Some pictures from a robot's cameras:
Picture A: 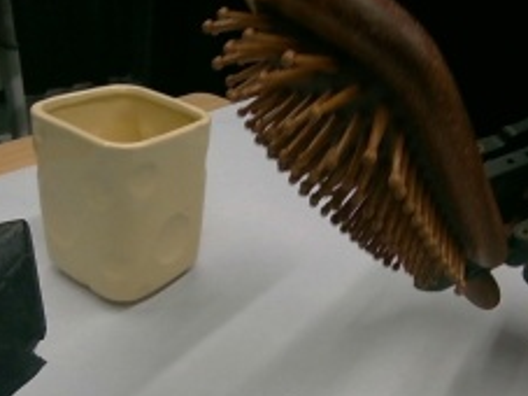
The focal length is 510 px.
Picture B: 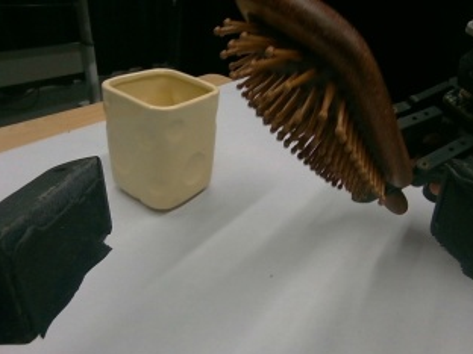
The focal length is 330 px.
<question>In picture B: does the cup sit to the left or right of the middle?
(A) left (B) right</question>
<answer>A</answer>
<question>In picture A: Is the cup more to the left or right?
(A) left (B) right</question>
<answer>A</answer>
